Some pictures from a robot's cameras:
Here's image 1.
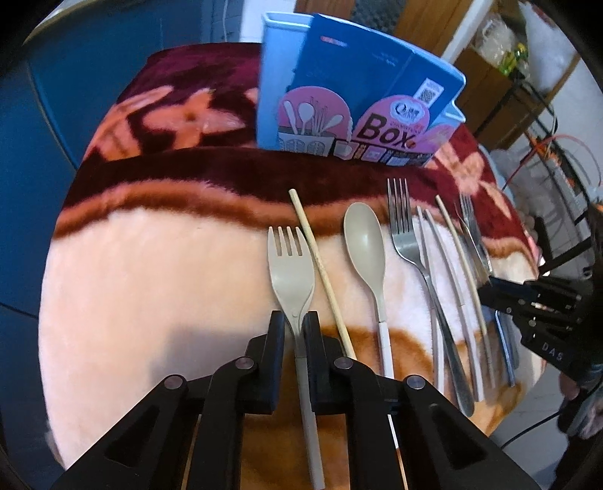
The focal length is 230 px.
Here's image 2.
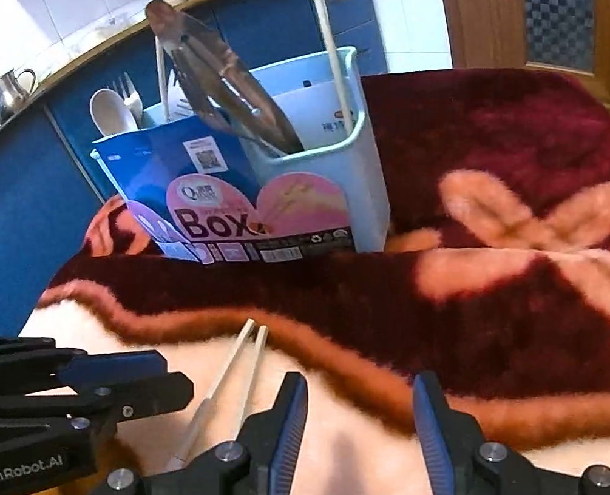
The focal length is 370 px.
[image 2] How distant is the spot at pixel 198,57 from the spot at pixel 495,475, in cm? 18.1
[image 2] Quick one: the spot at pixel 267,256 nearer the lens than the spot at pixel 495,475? Nope
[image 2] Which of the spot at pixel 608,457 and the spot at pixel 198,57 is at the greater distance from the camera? spot at pixel 198,57
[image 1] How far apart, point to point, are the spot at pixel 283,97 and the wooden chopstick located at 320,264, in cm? 11.5
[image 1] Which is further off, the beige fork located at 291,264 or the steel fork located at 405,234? steel fork
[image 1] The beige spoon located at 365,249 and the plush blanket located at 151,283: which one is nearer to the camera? plush blanket
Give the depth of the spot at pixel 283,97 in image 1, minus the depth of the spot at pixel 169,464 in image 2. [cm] -3.2
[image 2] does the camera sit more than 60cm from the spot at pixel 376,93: Nope
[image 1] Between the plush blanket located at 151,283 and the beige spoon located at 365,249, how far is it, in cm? 13.5
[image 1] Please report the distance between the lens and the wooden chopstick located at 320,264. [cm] 14.2
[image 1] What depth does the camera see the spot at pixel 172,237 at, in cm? 13.2
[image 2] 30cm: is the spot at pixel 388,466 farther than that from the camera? Nope
